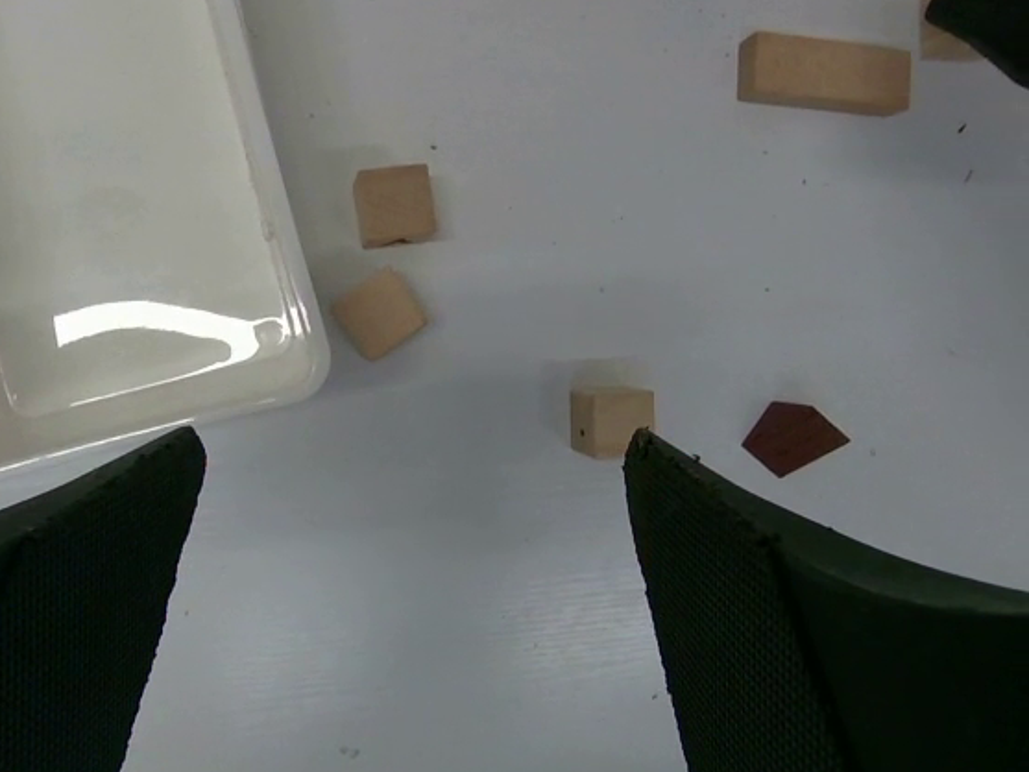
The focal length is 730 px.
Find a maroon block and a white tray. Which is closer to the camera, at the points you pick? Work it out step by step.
Maroon block: pixel (793, 434), depth ≈ 35.6 cm
White tray: pixel (78, 270), depth ≈ 30.6 cm
Comparison: 30.6 < 35.6
Answer: white tray
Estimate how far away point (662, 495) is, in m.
0.12
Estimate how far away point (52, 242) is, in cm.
30.4
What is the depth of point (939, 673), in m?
0.06
